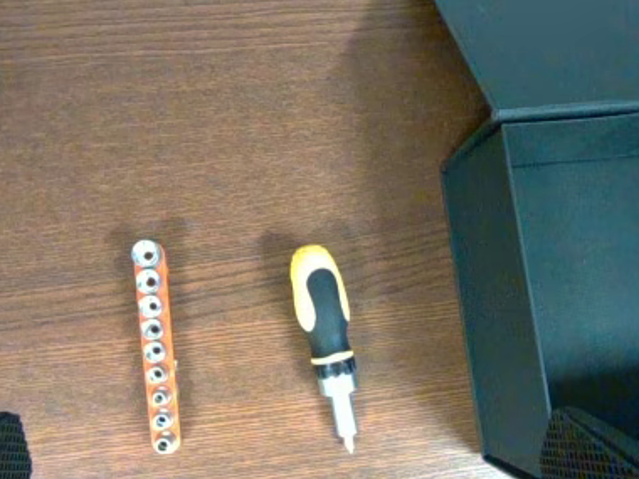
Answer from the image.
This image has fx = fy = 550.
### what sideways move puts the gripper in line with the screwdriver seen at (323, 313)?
20 millimeters to the right

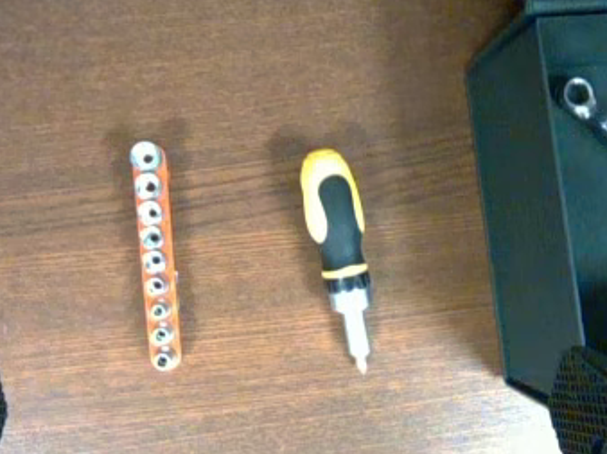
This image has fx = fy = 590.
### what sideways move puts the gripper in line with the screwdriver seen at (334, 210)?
28 millimeters to the right

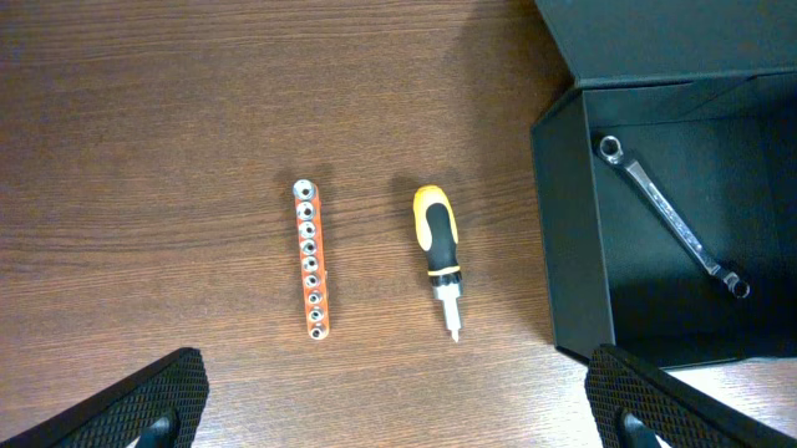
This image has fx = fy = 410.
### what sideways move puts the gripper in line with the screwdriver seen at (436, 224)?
27 millimeters to the right

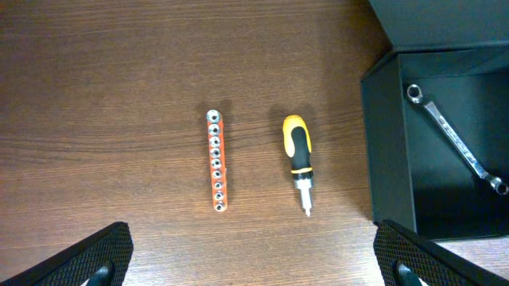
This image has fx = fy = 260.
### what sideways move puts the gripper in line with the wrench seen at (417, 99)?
201 millimeters to the right

